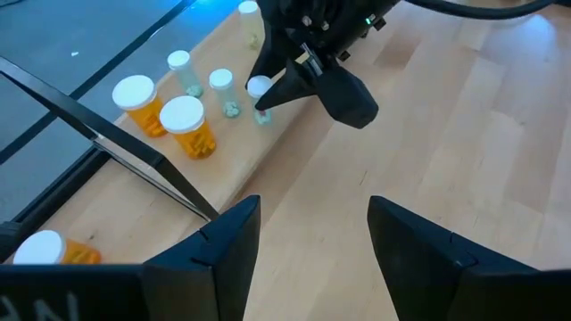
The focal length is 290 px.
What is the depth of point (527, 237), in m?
0.335
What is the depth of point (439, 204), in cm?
35.7
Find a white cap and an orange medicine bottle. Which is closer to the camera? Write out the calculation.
White cap: at (40, 250), depth ≈ 28.0 cm
Orange medicine bottle: at (136, 98), depth ≈ 31.1 cm
Depths: 28.0 < 31.1
Closer to the camera: white cap
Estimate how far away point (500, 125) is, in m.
0.409
